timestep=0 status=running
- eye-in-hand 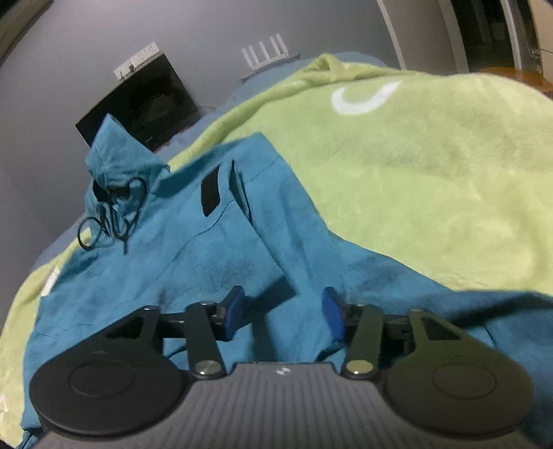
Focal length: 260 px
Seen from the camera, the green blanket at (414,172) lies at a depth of 21.6 cm.
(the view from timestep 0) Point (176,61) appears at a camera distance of 129.0 cm.
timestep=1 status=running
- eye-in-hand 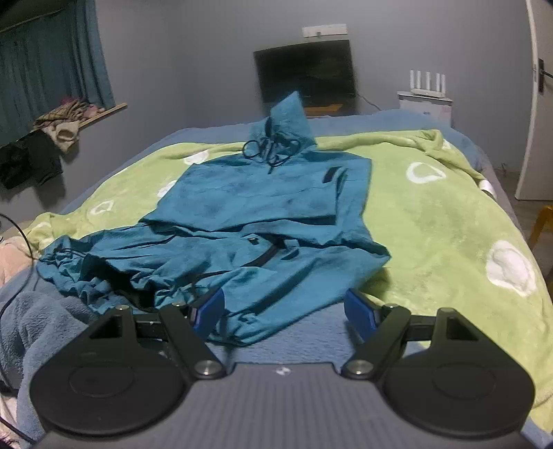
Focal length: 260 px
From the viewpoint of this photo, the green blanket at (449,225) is 43.3 cm away.
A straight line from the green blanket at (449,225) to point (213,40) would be 252.1 cm long.
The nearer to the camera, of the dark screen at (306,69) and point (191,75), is the dark screen at (306,69).
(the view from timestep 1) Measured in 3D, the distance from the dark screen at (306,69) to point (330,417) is 212.3 cm.
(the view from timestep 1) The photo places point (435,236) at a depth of 43.8 cm.
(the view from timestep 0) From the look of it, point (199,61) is 132.5 cm from the camera.
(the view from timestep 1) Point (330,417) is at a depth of 4.2 cm.
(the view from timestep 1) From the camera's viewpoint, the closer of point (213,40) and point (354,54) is point (354,54).
